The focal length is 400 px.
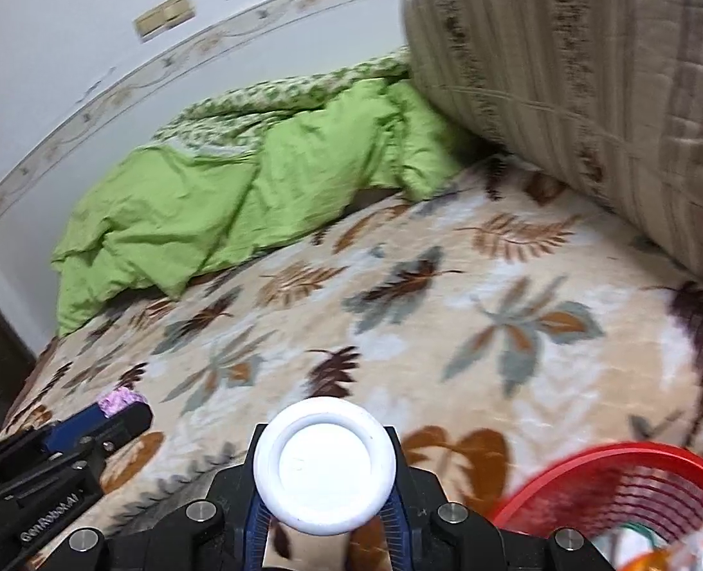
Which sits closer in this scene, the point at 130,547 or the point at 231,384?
the point at 130,547

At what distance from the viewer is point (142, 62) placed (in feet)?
2.919

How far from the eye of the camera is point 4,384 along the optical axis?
2.994 ft

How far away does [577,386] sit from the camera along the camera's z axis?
10.67 inches

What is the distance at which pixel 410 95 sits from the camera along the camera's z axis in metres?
0.764

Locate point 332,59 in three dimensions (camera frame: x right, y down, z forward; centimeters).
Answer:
(-4.2, -64.7, 99.2)

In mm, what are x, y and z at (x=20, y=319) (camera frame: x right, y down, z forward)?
(-1203, 86, 1065)

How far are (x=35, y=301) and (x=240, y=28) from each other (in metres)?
1.151

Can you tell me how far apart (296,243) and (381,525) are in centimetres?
61.2

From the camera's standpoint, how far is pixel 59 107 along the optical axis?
34.46 inches

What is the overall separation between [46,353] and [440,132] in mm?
1123

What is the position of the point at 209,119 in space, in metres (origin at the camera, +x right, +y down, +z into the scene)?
(-0.353, -0.437, 0.911)

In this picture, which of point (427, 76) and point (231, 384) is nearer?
point (231, 384)

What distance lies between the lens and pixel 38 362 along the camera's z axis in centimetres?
82.7

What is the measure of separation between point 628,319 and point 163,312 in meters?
0.779

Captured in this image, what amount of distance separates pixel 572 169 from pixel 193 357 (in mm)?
614

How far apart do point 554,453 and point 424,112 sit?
0.677 metres

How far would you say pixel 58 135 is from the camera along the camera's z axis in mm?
909

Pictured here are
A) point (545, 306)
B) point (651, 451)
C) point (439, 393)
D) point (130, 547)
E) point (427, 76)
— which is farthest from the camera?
point (427, 76)

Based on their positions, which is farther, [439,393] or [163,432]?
[163,432]

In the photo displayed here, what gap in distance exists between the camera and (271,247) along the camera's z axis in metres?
0.810

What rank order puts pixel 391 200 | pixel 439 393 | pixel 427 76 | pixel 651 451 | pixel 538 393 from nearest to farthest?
pixel 651 451 → pixel 538 393 → pixel 439 393 → pixel 427 76 → pixel 391 200

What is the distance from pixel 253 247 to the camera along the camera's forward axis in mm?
812
